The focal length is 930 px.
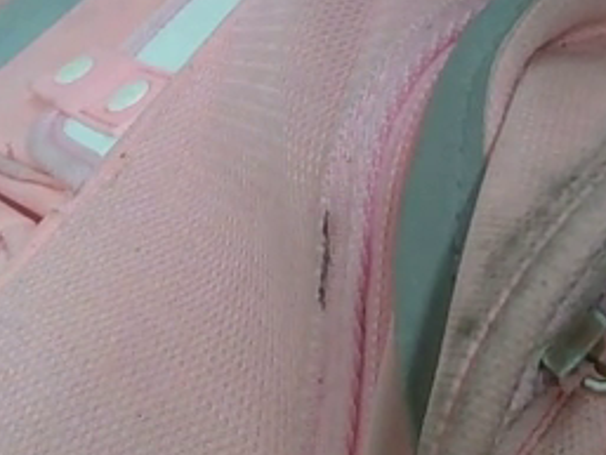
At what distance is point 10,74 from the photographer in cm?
31.0

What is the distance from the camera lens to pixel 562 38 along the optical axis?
0.434 ft

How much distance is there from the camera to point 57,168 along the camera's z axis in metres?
0.269

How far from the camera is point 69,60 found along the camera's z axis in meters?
0.303

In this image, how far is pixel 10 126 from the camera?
0.291 meters

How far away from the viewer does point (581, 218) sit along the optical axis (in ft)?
0.333
